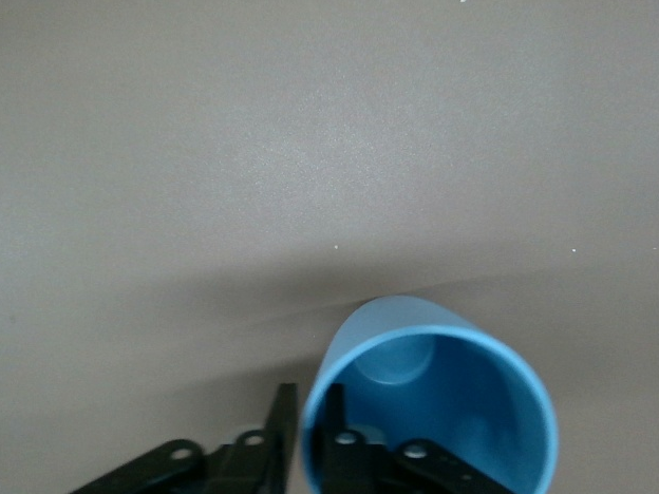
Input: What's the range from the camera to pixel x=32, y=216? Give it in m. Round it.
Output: Around 0.21 m.
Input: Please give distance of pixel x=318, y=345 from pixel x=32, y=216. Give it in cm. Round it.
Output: Around 16 cm.
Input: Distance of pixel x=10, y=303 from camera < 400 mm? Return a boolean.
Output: True
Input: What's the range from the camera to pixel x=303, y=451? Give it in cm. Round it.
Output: Around 13 cm.
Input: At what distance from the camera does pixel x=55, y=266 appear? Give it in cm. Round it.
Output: Around 22 cm.
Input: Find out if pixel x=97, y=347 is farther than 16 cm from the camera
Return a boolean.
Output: True
